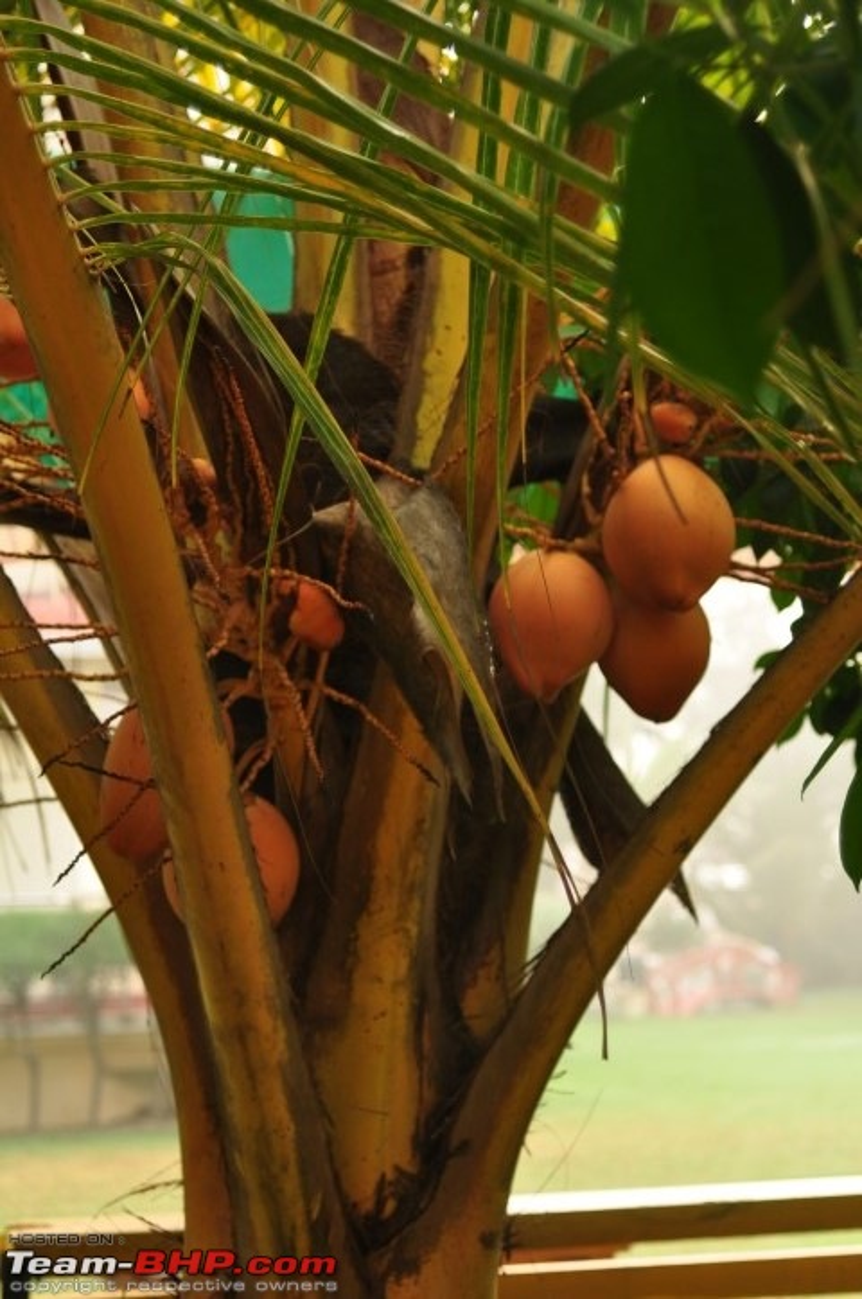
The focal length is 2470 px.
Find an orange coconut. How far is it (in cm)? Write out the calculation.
Pixel: (668, 532)
Opposite edges: (665, 608), (670, 455)
Apparent span = sqrt((670 - 665)**2 + (608 - 455)**2) = 153 px
Actual span ~ 19.2 cm
Distance = focal length * actual span / apparent span = 2470 * 19.2 / 153 = 310.0 cm
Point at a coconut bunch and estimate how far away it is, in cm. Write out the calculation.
Pixel: (622, 592)
Opposite edges: (525, 692), (719, 487)
Apparent span = sqrt((719 - 525)**2 + (692 - 487)**2) = 282 px
Actual span ~ 36.1 cm
Distance = focal length * actual span / apparent span = 2470 * 36.1 / 282 = 316.2 cm
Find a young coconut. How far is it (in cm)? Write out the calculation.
Pixel: (550, 620)
Opposite edges: (543, 699), (557, 550)
Apparent span = sqrt((557 - 543)**2 + (699 - 550)**2) = 150 px
Actual span ~ 19.2 cm
Distance = focal length * actual span / apparent span = 2470 * 19.2 / 150 = 316.2 cm
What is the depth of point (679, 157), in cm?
168.5
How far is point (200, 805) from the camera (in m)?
2.895
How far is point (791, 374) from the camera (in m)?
2.325
